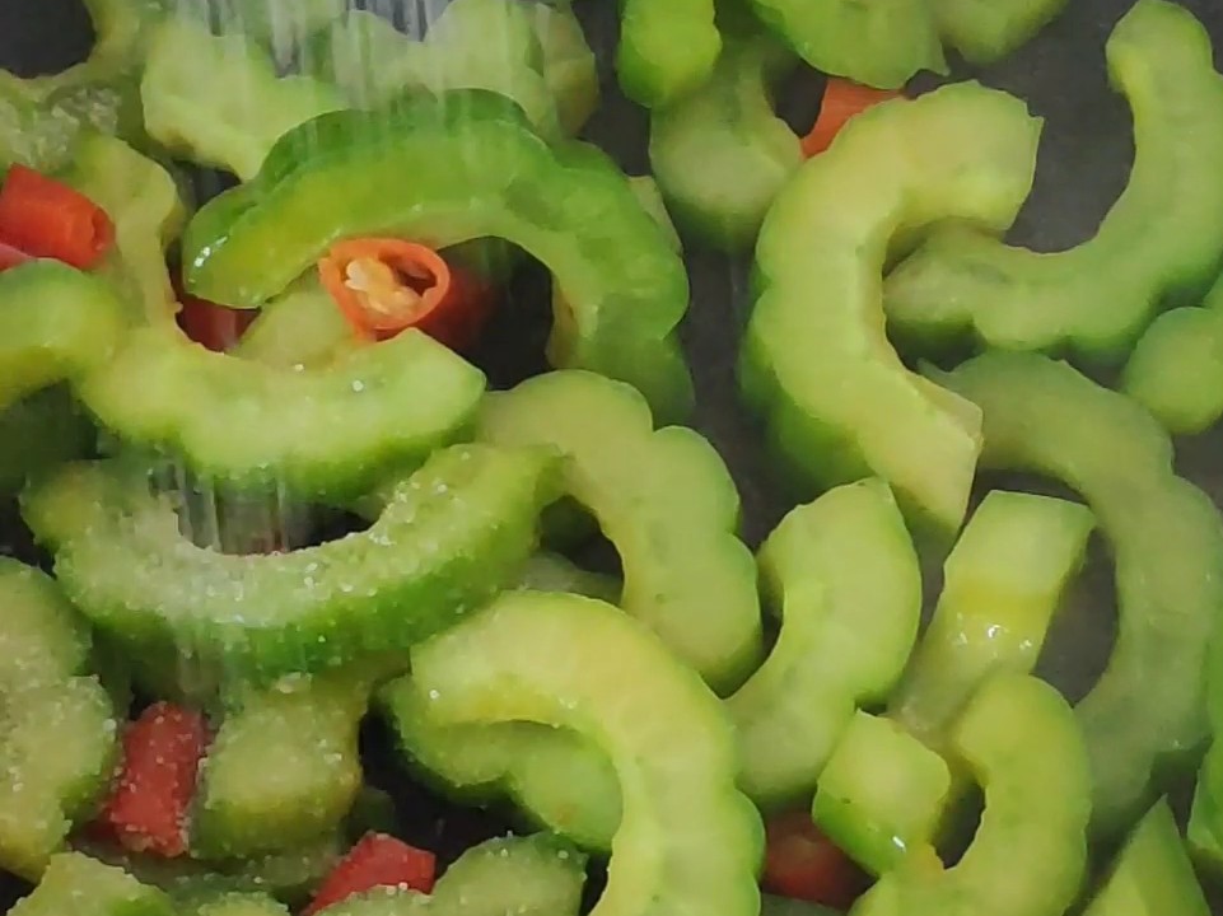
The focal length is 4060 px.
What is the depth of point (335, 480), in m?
0.35
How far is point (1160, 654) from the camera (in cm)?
35.8
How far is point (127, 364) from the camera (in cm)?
35.6
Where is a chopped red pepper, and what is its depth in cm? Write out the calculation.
Location: (406, 291)
Endpoints: (320, 267), (489, 312)
Apparent size = sqrt((489 - 320)**2 + (312 - 267)**2) = 175 px
True size ~ 1.6 cm
Distance = focal length * true size / apparent size = 4060 * 1.6 / 175 = 37.1 cm
